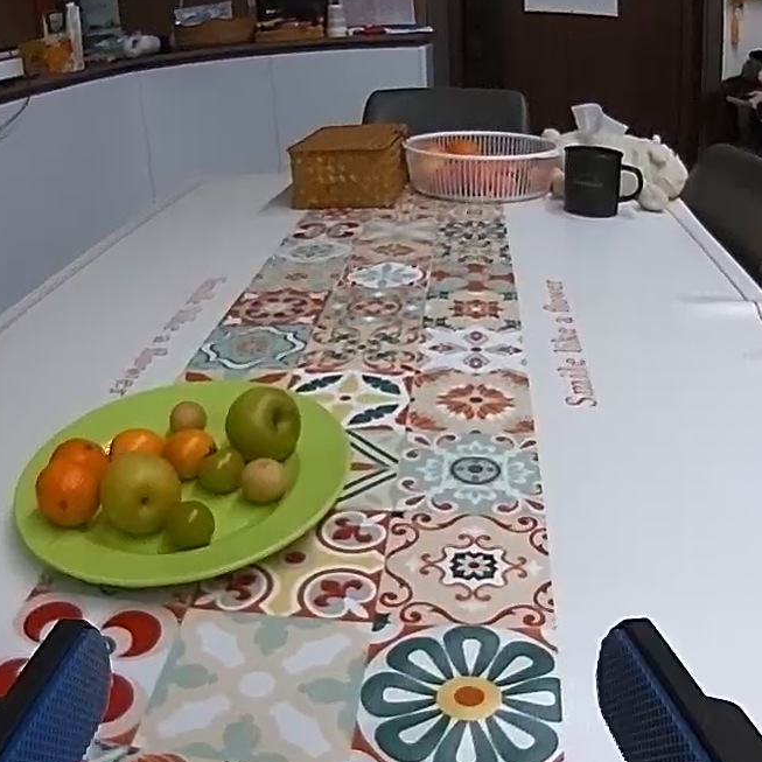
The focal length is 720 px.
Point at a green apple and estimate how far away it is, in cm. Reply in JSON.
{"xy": [261, 424], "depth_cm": 45.8}
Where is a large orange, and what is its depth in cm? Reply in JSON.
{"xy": [67, 487], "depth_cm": 40.3}
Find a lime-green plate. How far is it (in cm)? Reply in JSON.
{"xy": [99, 556], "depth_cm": 39.2}
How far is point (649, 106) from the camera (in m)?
2.275
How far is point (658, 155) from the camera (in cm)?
105.4
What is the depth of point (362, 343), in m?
0.649
